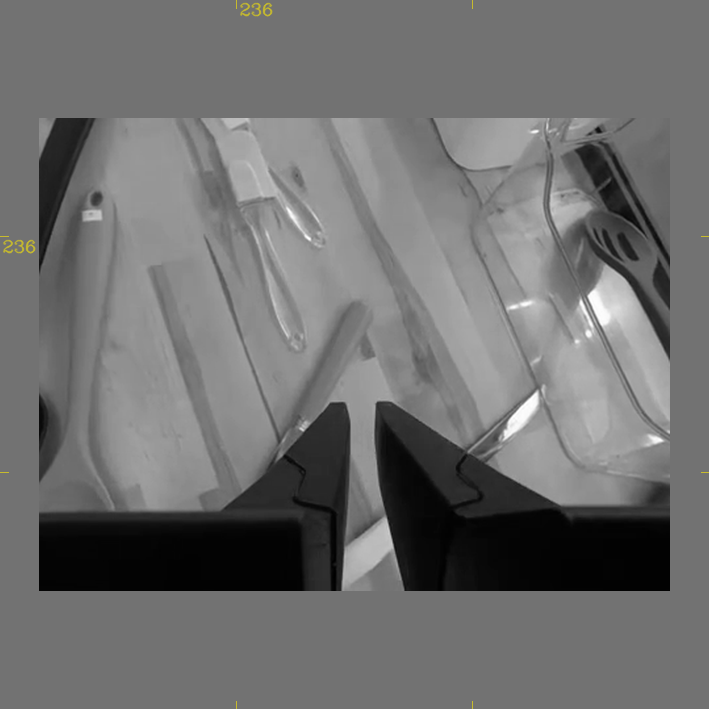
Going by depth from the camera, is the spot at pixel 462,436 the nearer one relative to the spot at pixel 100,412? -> no
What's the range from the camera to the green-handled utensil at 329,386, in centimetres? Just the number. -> 29.6
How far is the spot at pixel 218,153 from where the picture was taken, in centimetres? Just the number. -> 31.7
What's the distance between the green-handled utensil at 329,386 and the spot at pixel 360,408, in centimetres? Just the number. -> 2.6
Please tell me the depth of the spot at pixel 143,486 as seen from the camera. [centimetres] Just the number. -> 25.2
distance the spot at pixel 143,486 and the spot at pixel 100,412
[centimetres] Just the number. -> 5.3
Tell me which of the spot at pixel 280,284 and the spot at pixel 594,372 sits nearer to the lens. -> spot at pixel 280,284
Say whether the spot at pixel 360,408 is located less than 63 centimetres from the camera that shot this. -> yes
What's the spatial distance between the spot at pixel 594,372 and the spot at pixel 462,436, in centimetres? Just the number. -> 13.4
